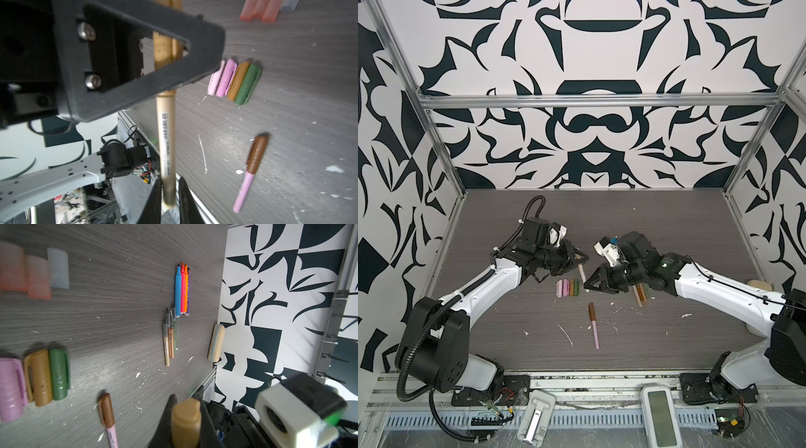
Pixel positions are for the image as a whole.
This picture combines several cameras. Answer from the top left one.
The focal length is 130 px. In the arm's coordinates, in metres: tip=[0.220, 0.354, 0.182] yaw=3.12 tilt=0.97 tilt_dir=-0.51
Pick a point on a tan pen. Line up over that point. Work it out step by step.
Tan pen: at (166, 139)
Going straight down, the gripper lands at: (169, 185)
Error right in the image ≈ 0.007 m (measured parallel to the ground, though from here the point appears left of the landing spot)
Error up in the image ≈ 0.035 m
Image right, in the arm's axes = (cos(yaw), sin(yaw)) = (cos(3.12), sin(3.12)) = (-1.000, 0.022)
Image up, in the arm's axes = (-sin(yaw), cos(yaw)) = (-0.022, -1.000)
Move = error right * image right + error up * image up = 0.007 * (-1.000, 0.022) + 0.035 * (-0.022, -1.000) = (-0.008, -0.035) m
Goal = tip + move = (0.220, 0.354) + (-0.008, -0.035) = (0.212, 0.319) m
Length of the move = sqrt((-0.008)^2 + (-0.035)^2) = 0.036 m
Lined up before moving (within 0.02 m)? 0.036 >= 0.02, so no
